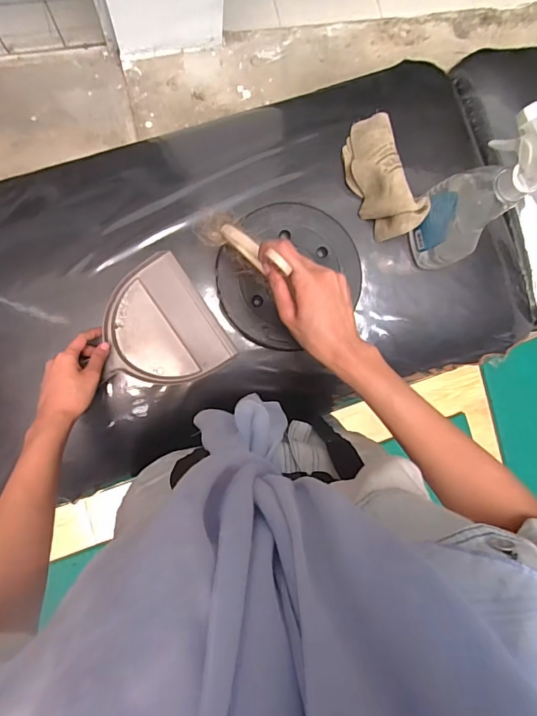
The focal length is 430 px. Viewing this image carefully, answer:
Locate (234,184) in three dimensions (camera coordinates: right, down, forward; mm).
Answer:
(-45, -231, 569)

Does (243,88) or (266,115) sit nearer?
(266,115)

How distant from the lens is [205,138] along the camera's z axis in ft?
2.029

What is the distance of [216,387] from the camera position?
59.6 centimetres

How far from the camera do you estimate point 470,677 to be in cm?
12.8

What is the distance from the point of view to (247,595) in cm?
15.9

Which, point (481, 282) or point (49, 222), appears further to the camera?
point (481, 282)

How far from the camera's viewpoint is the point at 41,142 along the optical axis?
1149 millimetres

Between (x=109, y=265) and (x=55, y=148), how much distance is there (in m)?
0.832

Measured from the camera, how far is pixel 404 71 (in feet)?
2.128

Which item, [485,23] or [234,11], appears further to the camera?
[234,11]

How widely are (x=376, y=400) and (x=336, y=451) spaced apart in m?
0.060

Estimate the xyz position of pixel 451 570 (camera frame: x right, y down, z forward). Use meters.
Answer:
(0.070, 0.081, 0.163)

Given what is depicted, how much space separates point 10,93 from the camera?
1.148 metres

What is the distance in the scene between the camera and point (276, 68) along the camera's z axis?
1.196 m

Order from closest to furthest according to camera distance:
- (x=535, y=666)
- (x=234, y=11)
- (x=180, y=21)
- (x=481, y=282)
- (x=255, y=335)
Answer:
1. (x=535, y=666)
2. (x=255, y=335)
3. (x=481, y=282)
4. (x=180, y=21)
5. (x=234, y=11)

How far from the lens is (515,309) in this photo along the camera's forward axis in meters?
0.665

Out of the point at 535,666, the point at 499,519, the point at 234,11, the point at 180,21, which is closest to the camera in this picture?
the point at 535,666

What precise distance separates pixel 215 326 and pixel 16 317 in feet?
0.845

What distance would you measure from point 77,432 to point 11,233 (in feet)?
0.893

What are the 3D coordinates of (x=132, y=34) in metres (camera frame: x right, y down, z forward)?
(-0.351, -0.834, 1.103)

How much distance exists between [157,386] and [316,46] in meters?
1.185

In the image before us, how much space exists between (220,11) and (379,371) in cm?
115.3
